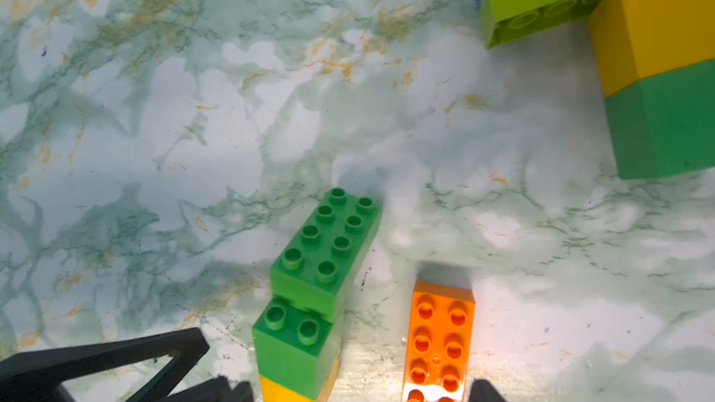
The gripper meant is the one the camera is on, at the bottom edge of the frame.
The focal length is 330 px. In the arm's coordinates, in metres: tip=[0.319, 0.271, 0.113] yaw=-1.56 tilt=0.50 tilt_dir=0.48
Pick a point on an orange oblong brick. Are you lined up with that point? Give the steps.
Orange oblong brick: pixel (439, 356)
Spot straight below the gripper: (397, 299)
Offset right in the picture ≈ 0.024 m
Offset up in the picture ≈ -0.020 m
Picture right, in the arm's axes = (cos(yaw), sin(yaw)) = (cos(-1.56), sin(-1.56)) = (0.011, -1.000)
Picture up, in the arm's axes = (-sin(yaw), cos(yaw)) = (1.000, 0.011)
Move = offset right · picture right + offset up · picture up = 0.024 · (0.011, -1.000) + (-0.020) · (1.000, 0.011) = (-0.020, -0.024) m
New position = tip + move = (0.319, 0.271) + (-0.020, -0.024) = (0.299, 0.247) m
Length of the move = √((-0.020)² + (-0.024)²) = 0.031 m
Lined up (within 0.02 m)? 0.031 ≥ 0.02, so no
